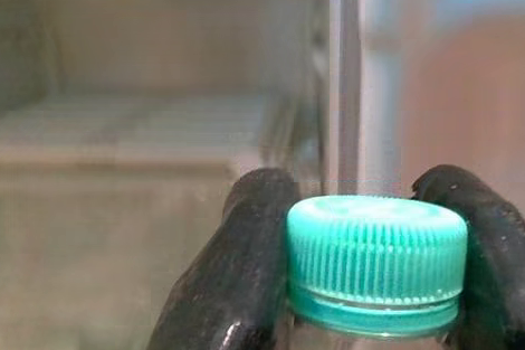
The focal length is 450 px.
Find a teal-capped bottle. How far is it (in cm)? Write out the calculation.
Position in the image: (374, 265)
Endpoints: (295, 314), (457, 314)
Apparent span = 457 − 295 = 162 px
True span ≈ 2.5 cm
Distance = focal length × true span ÷ apparent span = 450 × 2.5 ÷ 162 = 6.9 cm
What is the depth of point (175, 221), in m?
0.422
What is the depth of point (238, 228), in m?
0.070
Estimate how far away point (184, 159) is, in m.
0.397
